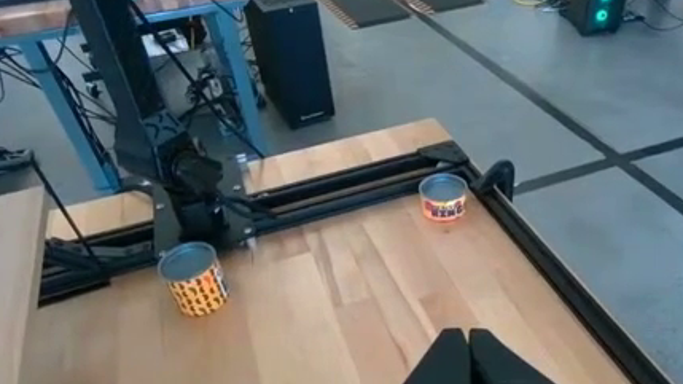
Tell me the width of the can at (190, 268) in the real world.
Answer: My estimate is 0.057m.
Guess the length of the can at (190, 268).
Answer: 0.085m.
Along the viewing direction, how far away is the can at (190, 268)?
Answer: Around 0.573m.
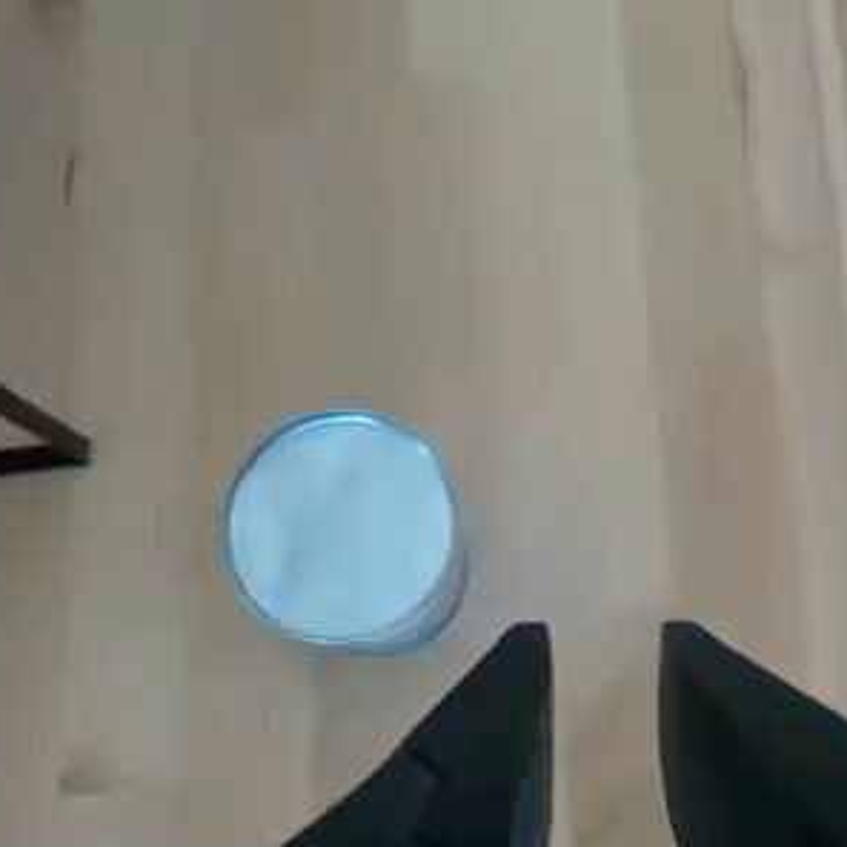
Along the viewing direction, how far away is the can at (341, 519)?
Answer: Around 0.270m.
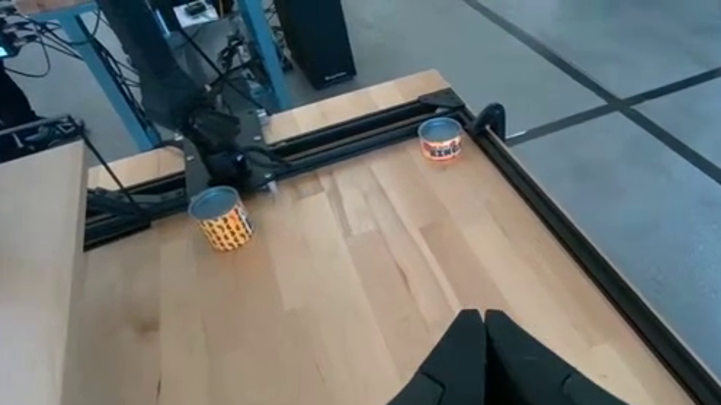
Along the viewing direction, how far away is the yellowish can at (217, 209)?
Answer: Around 0.598m.
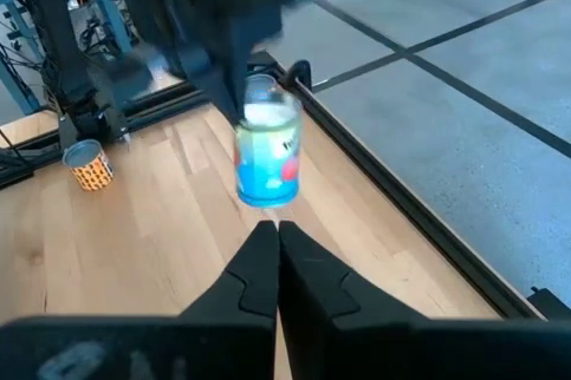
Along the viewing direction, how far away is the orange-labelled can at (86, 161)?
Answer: Around 0.611m.
